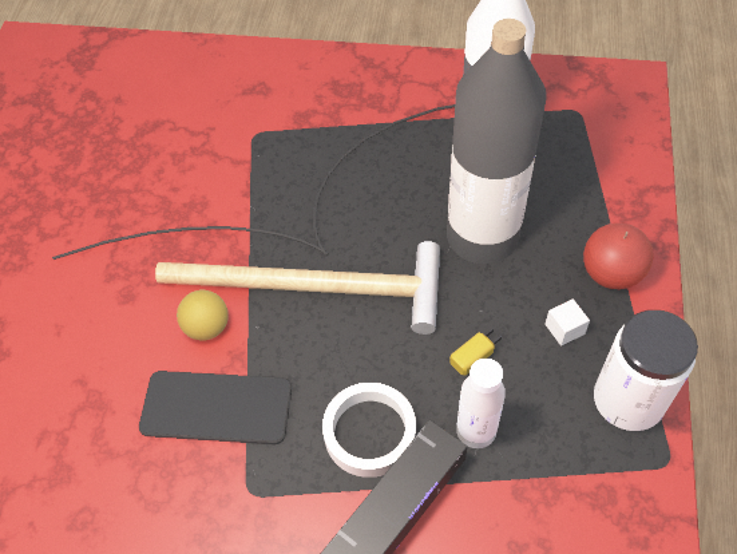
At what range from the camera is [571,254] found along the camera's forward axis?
3.318 feet

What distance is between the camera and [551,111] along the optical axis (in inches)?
44.80

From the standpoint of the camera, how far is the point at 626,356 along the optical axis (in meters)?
0.79

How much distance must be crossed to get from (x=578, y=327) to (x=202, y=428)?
42.0 centimetres

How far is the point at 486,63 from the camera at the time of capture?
0.80 metres

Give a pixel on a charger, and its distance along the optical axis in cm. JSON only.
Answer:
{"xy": [472, 352], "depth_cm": 92.0}

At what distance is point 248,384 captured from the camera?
92.4 cm

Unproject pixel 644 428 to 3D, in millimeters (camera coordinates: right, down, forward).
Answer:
(286, 158, 878)

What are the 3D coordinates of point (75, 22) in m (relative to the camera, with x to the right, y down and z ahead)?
(-0.841, -0.731, 2.465)

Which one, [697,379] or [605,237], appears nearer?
[605,237]

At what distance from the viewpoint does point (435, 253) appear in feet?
3.25

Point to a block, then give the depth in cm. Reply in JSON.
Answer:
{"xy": [567, 321], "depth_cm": 92.5}

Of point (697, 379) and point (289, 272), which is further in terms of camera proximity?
point (697, 379)

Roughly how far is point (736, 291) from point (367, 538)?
1.38 m

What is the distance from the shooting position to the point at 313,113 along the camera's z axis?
1.15 m

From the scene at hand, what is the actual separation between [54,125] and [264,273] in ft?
1.34

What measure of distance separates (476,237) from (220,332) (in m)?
0.31

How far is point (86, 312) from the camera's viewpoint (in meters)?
0.99

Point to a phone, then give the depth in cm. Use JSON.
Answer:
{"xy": [216, 407], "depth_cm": 91.1}

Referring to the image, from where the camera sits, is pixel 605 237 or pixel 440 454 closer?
pixel 440 454
